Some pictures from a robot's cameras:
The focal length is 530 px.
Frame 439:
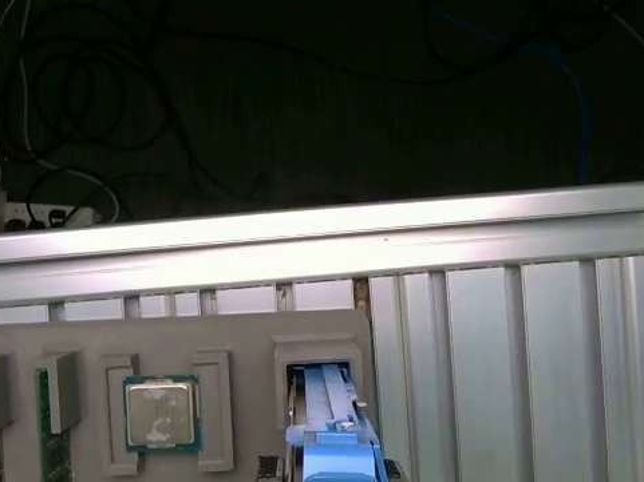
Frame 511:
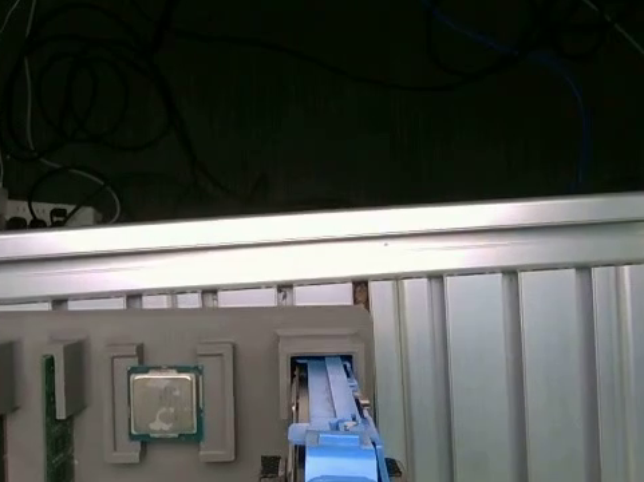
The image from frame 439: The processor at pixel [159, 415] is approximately 37 millimeters in width.
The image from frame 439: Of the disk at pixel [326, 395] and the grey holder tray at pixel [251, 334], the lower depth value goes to the disk.
